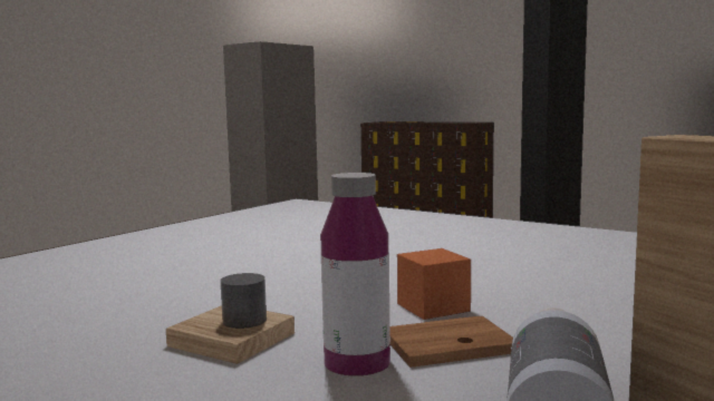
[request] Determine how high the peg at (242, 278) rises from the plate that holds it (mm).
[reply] 34 millimeters
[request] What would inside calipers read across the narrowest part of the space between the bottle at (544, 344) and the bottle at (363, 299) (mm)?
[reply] 85 millimeters
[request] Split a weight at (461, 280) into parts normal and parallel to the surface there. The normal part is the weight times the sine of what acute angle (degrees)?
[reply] 0 degrees
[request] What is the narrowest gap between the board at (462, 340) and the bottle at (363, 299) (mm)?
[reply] 8 millimeters
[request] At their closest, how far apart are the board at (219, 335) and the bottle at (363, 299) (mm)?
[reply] 50 millimeters
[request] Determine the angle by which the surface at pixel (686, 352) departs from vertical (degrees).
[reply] 0 degrees
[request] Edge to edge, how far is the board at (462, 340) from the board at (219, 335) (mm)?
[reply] 71 millimeters
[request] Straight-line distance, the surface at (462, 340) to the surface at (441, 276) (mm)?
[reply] 75 millimeters
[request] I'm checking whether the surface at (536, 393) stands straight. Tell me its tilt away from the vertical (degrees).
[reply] 0 degrees
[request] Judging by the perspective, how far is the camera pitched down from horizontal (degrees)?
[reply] 9 degrees
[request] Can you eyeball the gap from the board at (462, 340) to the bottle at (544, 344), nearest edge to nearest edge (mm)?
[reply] 23 millimeters
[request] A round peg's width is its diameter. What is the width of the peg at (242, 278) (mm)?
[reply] 35 millimeters
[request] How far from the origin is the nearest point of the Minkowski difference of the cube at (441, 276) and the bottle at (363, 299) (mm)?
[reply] 78 millimeters
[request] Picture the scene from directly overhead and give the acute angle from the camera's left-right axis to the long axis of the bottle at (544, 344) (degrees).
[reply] 75 degrees
